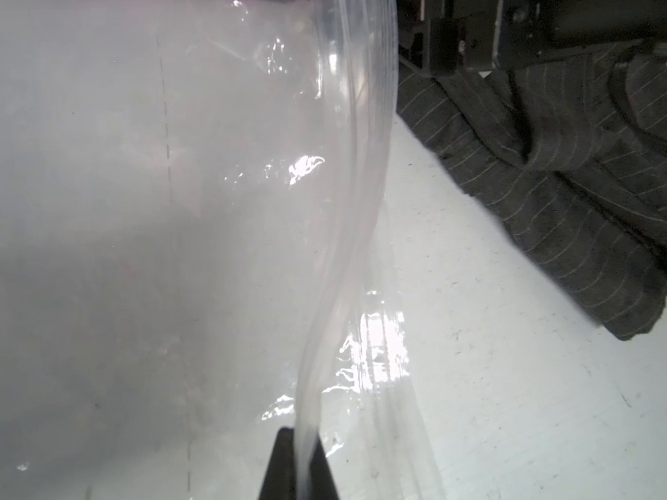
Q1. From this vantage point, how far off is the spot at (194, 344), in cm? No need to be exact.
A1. About 15 cm.

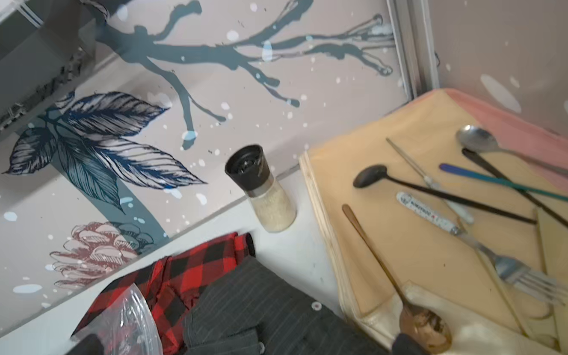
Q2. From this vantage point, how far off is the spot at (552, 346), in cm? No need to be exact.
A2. About 26 cm.

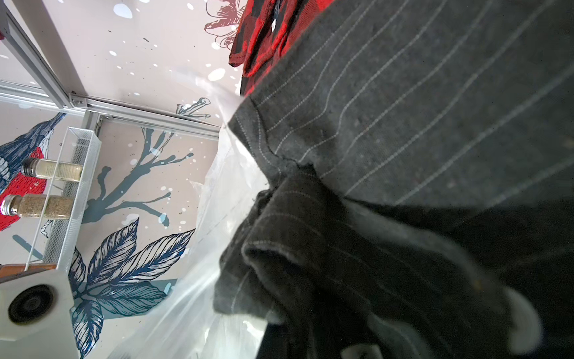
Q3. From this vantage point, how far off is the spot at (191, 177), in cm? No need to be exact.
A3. About 76 cm.

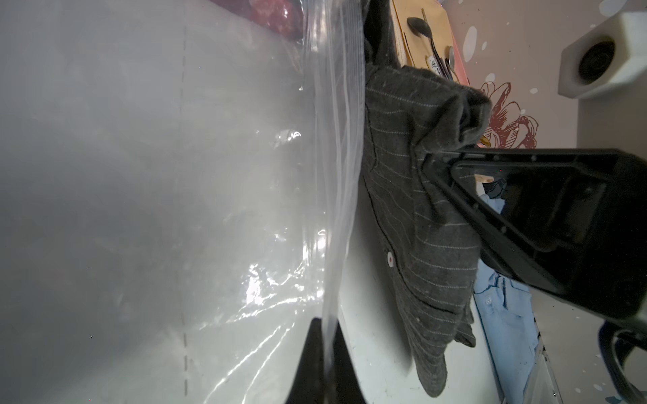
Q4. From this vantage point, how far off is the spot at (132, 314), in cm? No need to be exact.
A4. About 12 cm.

